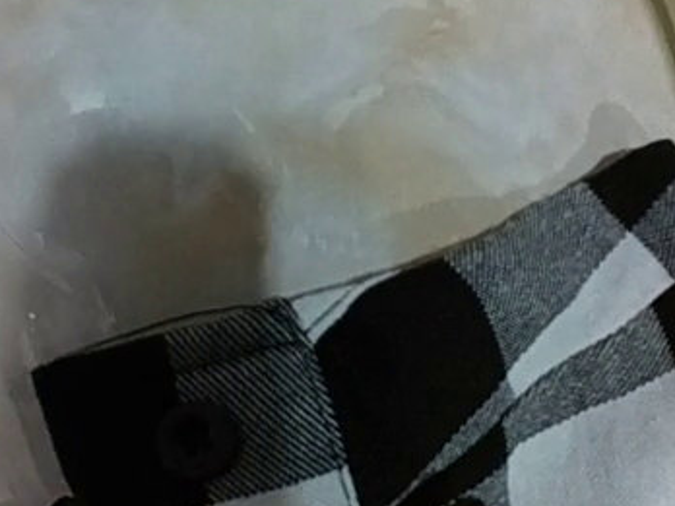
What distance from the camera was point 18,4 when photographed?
0.096 metres

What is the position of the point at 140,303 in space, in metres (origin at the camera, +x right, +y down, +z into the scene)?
(-0.032, 0.008, 0.104)

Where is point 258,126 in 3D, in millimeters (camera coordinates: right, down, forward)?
(-13, -21, 109)

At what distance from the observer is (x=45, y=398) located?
0.094m

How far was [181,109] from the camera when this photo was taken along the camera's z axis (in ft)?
0.343

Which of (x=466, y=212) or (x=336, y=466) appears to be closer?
(x=336, y=466)

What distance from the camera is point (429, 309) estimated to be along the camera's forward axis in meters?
0.106

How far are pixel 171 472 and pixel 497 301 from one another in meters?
0.059

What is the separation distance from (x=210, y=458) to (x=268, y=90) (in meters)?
0.060

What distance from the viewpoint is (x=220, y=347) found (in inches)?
3.73

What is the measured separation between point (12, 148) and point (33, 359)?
0.114ft

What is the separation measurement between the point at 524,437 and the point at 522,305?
0.023 meters

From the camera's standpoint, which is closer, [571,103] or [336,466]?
[336,466]

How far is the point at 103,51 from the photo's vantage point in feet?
0.329

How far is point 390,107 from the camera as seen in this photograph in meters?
0.115

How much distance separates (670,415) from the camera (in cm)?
11.2

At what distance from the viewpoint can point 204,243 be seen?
10.6 centimetres

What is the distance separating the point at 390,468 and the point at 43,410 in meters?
0.055

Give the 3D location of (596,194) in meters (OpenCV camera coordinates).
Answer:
(0.050, -0.010, 0.121)

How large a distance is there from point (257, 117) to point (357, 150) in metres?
0.019

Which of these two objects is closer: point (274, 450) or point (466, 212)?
point (274, 450)
